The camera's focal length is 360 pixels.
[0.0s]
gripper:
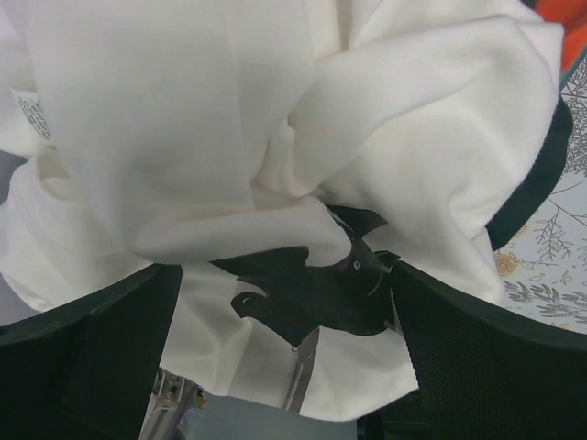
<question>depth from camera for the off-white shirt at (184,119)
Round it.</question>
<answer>0.10 m.</answer>
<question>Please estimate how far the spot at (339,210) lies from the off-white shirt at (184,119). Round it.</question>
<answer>0.07 m.</answer>
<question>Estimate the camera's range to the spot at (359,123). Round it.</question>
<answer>0.12 m.</answer>
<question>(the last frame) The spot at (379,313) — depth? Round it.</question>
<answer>0.14 m.</answer>
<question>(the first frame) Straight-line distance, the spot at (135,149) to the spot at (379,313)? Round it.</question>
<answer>0.10 m.</answer>
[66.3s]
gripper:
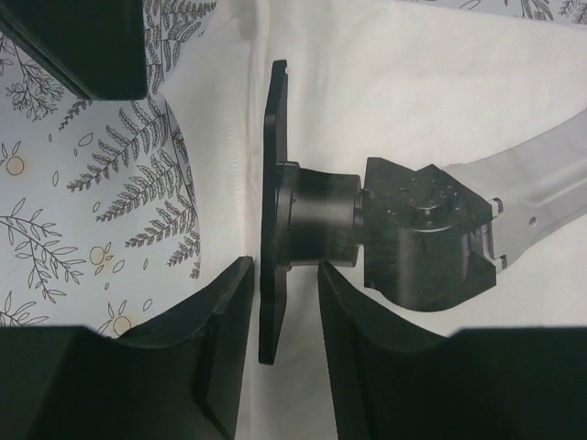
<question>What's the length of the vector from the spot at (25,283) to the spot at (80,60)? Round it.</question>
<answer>0.13 m.</answer>
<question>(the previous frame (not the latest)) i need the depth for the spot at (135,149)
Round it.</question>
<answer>0.11 m.</answer>
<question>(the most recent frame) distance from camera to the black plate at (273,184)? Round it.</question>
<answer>0.14 m.</answer>
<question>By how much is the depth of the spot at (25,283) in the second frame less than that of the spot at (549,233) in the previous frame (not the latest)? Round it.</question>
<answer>0.12 m.</answer>
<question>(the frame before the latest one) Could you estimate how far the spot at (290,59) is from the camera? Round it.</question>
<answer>0.11 m.</answer>
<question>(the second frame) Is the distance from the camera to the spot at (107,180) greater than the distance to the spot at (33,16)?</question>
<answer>Yep.</answer>
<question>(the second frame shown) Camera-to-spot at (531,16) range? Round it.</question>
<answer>0.19 m.</answer>
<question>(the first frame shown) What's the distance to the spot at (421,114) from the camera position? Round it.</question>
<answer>0.13 m.</answer>
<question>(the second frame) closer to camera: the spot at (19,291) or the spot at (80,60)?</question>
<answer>The spot at (80,60).</answer>
